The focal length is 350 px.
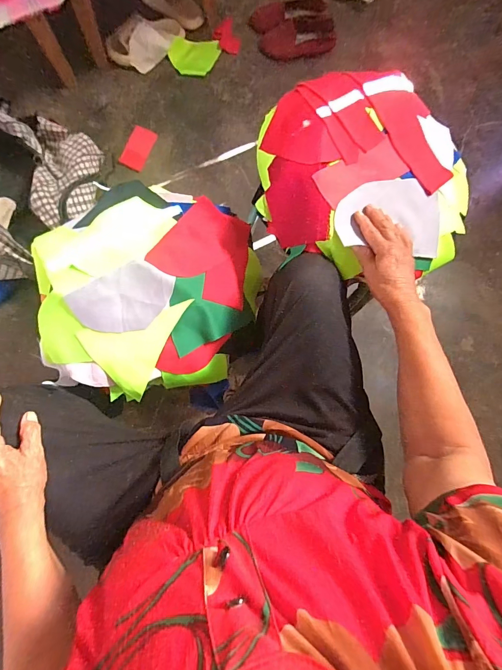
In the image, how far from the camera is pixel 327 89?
1.760 ft

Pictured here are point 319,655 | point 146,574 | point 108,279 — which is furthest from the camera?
point 108,279

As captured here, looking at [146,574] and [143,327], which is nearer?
[146,574]

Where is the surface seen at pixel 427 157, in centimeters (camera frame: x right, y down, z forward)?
(28.3, -28.3, 55.3)

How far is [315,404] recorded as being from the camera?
48.2cm

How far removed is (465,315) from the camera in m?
1.045

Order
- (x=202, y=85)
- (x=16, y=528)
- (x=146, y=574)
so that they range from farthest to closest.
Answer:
(x=202, y=85), (x=16, y=528), (x=146, y=574)

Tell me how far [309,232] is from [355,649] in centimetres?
47.0

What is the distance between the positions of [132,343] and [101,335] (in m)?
0.051

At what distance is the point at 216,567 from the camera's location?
0.237 m

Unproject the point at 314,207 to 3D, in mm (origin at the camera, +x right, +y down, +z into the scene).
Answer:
(94, -187, 506)

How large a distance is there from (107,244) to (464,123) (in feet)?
3.904

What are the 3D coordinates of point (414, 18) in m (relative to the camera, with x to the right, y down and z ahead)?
(0.540, -1.046, 1.144)

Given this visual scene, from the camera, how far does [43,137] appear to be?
0.901 metres

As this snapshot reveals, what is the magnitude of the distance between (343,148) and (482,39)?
1137 mm

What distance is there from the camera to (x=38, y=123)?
0.889 m

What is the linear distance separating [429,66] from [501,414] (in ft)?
3.685

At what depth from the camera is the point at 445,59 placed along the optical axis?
1.132m

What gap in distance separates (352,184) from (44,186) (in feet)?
2.467

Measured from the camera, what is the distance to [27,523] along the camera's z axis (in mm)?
401

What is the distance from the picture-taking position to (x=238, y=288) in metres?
0.616

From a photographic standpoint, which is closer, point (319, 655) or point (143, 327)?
point (319, 655)

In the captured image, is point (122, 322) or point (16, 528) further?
point (122, 322)
